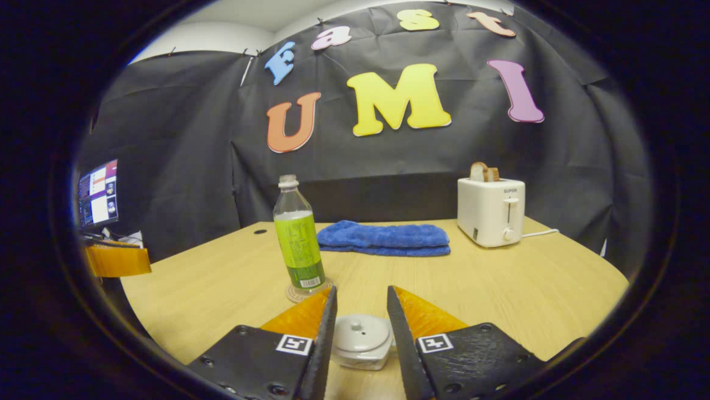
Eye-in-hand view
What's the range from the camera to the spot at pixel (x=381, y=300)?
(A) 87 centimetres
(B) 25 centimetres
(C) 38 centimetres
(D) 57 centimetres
(B)
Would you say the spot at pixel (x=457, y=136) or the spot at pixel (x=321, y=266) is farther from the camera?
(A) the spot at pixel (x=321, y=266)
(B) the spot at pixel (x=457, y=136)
(B)
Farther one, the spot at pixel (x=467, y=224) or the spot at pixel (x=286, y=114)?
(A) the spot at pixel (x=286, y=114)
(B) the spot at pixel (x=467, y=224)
(A)
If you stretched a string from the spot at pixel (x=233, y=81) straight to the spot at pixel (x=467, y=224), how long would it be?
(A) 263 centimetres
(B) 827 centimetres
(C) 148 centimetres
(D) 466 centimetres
(C)
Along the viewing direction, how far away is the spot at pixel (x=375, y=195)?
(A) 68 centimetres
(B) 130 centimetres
(A)
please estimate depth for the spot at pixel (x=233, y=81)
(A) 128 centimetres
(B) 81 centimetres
(B)
